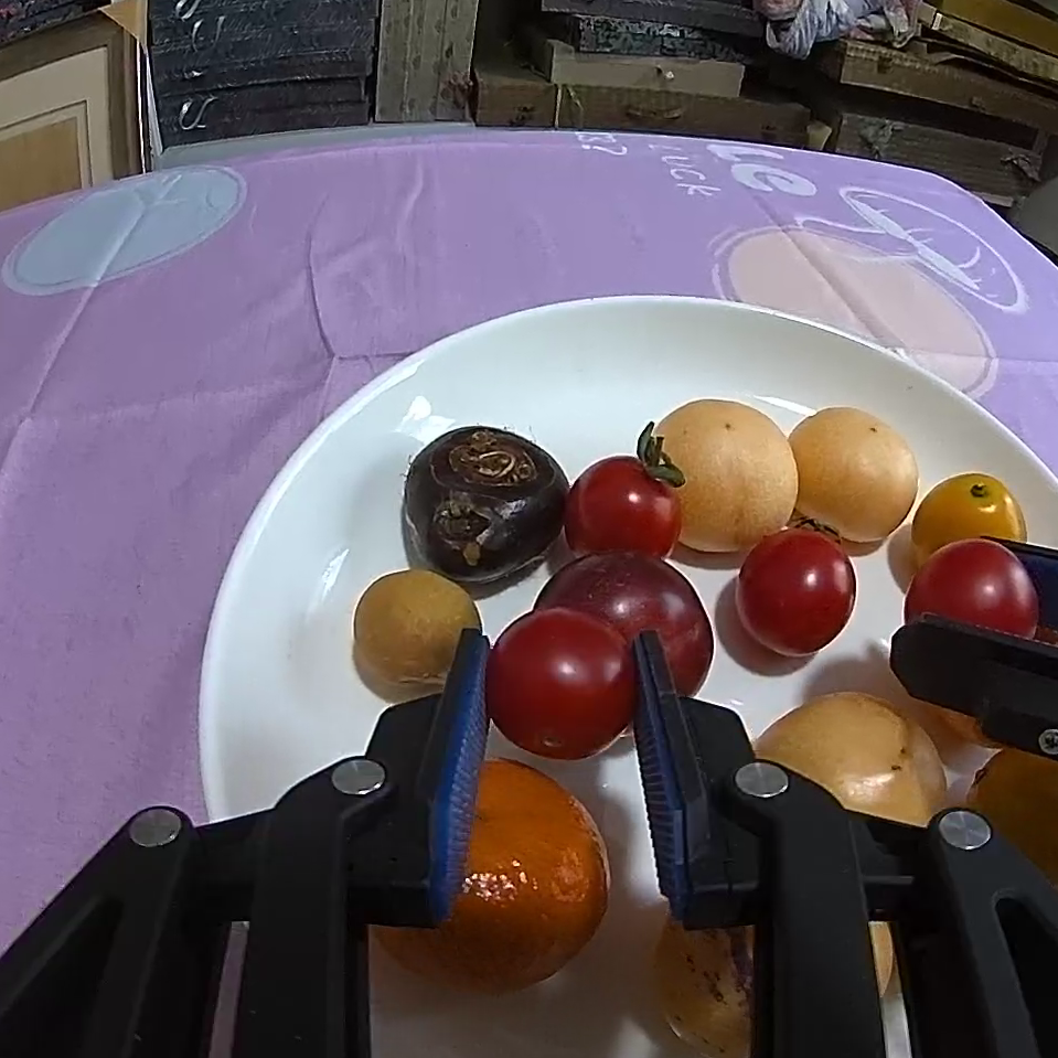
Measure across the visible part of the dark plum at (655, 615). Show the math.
Real size ≈ 3.6 cm
Edge pixels: (564, 565), (713, 648)
Size in pixels = √((713 - 564)² + (648 - 565)²) = 171 px
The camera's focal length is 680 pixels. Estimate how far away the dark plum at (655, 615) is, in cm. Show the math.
Depth = focal length · real size / size in pixels = 680 · 3.6 / 171 = 14.3 cm
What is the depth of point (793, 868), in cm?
6.3
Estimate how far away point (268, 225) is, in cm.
32.3
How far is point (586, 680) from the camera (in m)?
0.109
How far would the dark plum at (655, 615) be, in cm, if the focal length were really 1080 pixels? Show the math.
Depth = focal length · real size / size in pixels = 1080 · 3.6 / 171 = 22.7 cm
